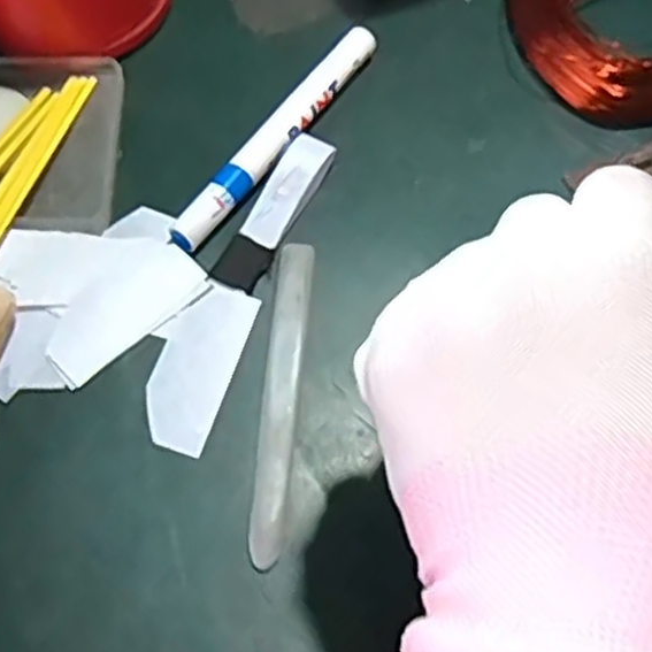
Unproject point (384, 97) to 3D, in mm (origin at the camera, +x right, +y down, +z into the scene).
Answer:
(28, -109, 402)

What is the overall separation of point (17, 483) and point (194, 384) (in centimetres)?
7.5

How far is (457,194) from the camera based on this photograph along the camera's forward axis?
0.383 meters

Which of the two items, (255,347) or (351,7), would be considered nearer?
(255,347)

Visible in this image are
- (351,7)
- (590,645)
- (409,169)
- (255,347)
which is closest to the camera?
(590,645)

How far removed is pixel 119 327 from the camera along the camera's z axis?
0.344m

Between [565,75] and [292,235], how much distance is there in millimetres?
156

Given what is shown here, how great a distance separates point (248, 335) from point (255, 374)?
0.018 meters

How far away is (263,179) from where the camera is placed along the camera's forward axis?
14.62 inches

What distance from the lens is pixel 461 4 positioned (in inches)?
17.30

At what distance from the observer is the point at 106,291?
0.350 metres

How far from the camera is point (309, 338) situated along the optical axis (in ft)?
1.126

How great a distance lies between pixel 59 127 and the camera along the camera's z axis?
38.7 cm

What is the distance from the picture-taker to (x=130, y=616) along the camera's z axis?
29.1 cm

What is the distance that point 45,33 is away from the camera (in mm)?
392

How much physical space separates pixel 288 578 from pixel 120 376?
0.331 feet

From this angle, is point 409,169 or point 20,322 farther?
point 409,169

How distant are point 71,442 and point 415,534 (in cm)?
15.4

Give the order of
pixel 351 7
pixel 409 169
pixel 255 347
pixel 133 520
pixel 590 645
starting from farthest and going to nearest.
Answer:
1. pixel 351 7
2. pixel 409 169
3. pixel 255 347
4. pixel 133 520
5. pixel 590 645

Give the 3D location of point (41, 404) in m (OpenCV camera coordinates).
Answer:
(-0.110, 0.030, 0.328)

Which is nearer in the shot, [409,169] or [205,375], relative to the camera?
[205,375]

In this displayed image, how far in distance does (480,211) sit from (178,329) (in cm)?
14.1

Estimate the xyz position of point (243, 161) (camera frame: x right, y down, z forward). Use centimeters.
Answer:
(-3.6, -7.2, 37.1)
